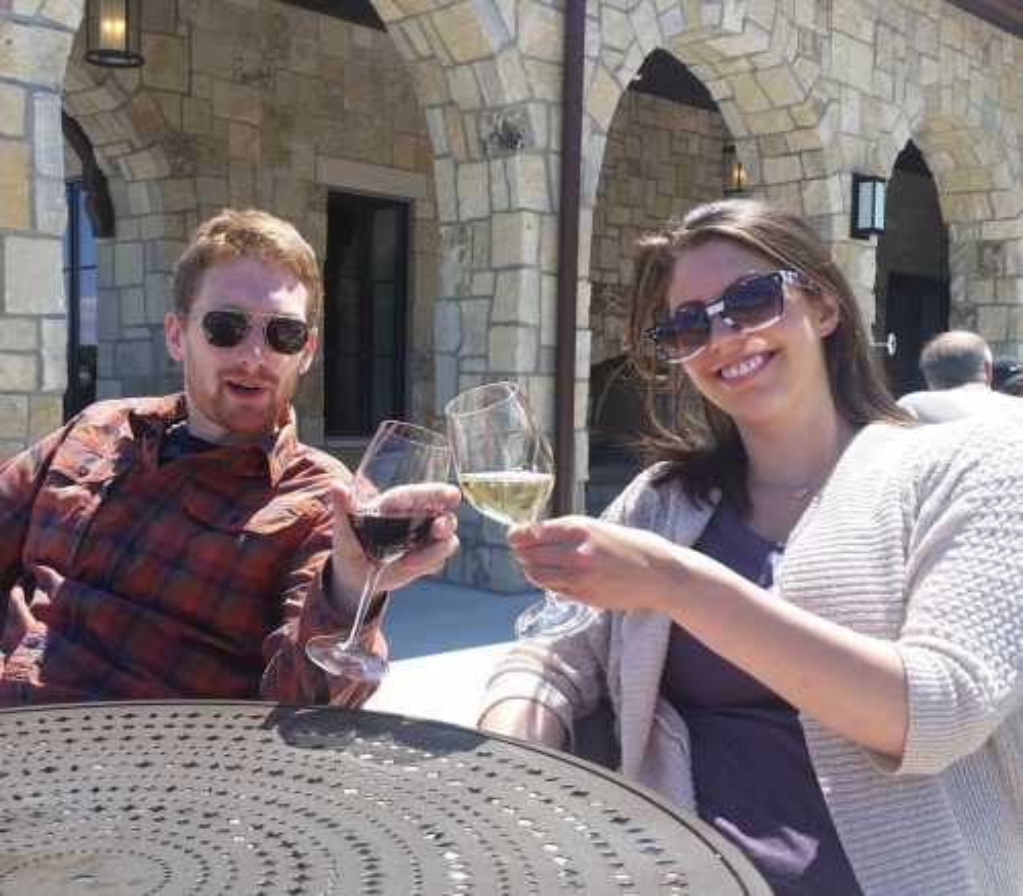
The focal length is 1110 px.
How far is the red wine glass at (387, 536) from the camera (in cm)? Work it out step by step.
Endpoints: (420, 424), (334, 678)
Real span ~ 32.4 cm
Span in pixels = sqrt((420 - 334)**2 + (678 - 424)**2) = 268 px
Distance = focal length * real span / span in pixels = 1110 * 32.4 / 268 = 134.2 cm
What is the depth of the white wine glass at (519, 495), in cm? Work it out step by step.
Endpoints: (481, 384), (552, 638)
Real span ~ 32.5 cm
Span in pixels = sqrt((552 - 481)**2 + (638 - 384)**2) = 264 px
Distance = focal length * real span / span in pixels = 1110 * 32.5 / 264 = 136.6 cm
